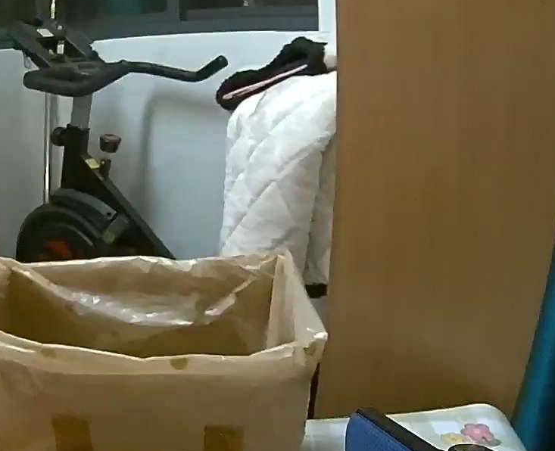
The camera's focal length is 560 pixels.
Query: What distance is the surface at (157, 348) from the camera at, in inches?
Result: 22.0 inches
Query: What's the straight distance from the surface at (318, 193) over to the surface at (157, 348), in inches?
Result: 19.3 inches
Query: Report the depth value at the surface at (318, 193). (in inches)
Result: 38.3 inches
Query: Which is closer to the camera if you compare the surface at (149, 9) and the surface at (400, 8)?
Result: the surface at (400, 8)
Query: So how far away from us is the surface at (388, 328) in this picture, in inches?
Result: 31.8 inches
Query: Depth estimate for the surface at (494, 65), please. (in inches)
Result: 25.7 inches
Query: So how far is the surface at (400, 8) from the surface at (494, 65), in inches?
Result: 5.4 inches
